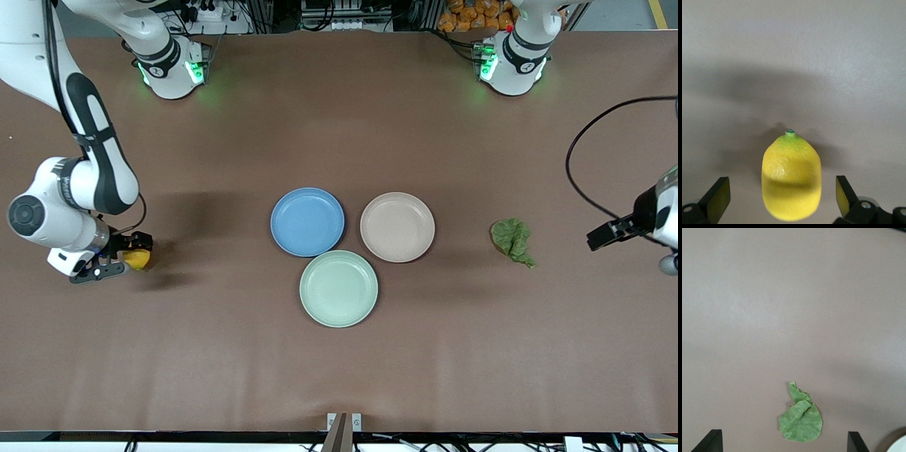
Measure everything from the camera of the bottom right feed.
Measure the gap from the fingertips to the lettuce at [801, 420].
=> 35.5 centimeters
